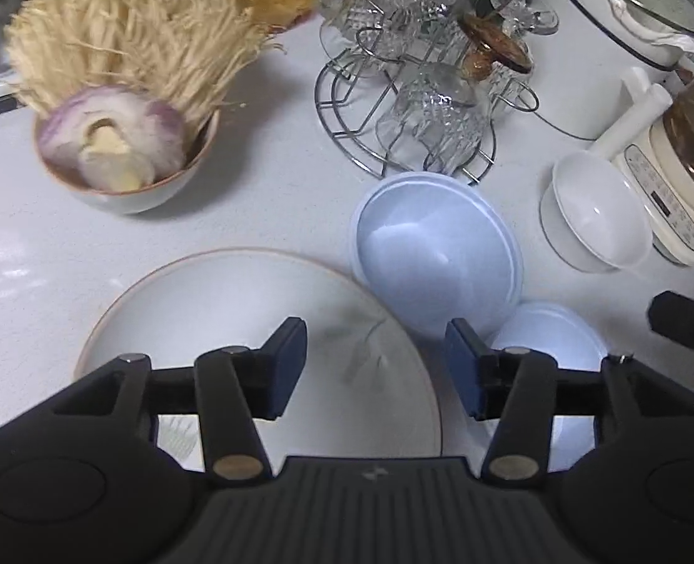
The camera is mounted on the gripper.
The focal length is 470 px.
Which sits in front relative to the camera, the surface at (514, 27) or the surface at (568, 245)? The surface at (514, 27).
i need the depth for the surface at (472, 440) 29.1 cm.
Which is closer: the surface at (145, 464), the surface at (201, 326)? The surface at (145, 464).
